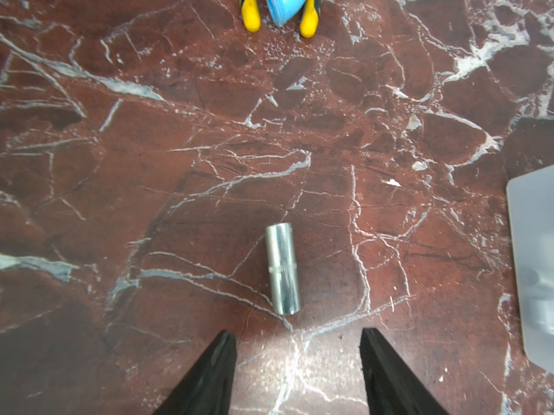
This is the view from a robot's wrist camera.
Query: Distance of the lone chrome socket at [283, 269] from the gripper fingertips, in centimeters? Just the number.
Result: 4.2
